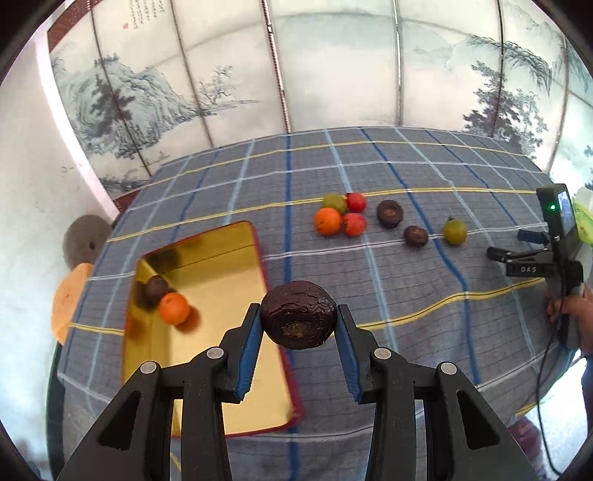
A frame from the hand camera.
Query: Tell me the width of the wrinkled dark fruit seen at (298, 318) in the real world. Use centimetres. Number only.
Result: 3.7
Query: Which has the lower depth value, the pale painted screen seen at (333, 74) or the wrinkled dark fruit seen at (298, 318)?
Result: wrinkled dark fruit
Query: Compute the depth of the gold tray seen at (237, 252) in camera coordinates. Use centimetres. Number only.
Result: 31.3
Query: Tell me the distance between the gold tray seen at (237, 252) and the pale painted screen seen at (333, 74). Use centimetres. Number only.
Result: 82.6
